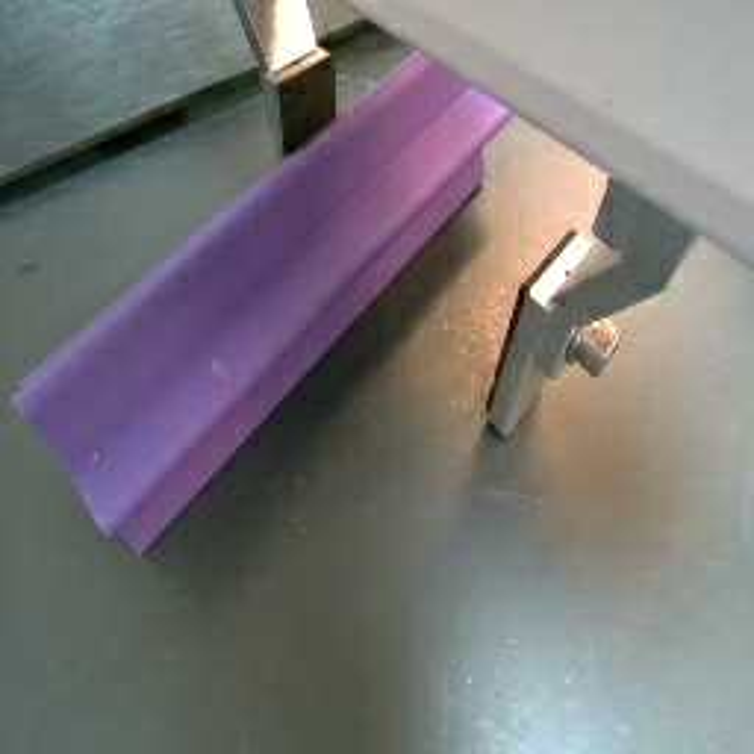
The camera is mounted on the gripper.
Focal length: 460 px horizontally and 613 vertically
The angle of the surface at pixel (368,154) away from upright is 16°.
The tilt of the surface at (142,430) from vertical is 89°.
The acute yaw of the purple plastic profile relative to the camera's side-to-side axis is 48°.
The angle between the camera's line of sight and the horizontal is 54°.
